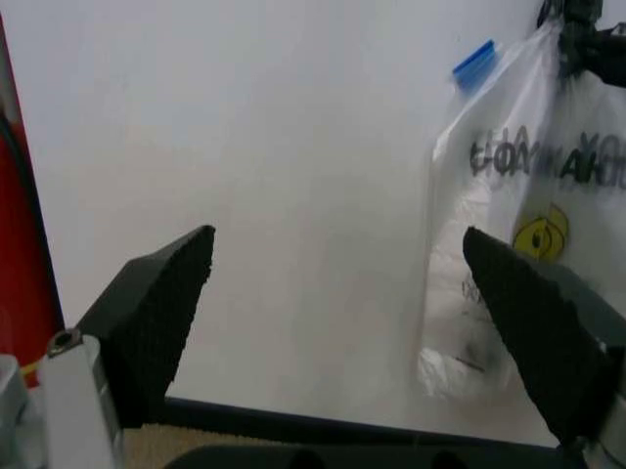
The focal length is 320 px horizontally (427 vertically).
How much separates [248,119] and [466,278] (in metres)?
0.355

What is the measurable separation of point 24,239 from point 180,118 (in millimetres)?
352

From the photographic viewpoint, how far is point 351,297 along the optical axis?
1.737 feet

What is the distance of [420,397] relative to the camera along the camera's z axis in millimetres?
561

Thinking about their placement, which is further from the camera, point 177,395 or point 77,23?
point 177,395

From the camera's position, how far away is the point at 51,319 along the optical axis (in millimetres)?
613

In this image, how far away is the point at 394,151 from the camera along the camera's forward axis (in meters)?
0.466

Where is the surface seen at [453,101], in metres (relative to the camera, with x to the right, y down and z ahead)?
(0.199, -0.141, 0.441)

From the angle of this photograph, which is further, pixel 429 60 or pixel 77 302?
pixel 77 302

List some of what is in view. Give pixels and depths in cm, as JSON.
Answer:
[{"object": "bag", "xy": [550, 201], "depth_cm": 42.6}]

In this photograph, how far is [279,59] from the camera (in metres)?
0.448

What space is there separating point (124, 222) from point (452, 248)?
0.523m

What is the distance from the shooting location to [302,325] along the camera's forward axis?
1.806ft

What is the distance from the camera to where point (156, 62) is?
1.524 ft

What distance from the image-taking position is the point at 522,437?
0.558 meters

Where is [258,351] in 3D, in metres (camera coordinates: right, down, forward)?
(-0.093, 0.155, 0.572)

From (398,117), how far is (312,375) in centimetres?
35.9
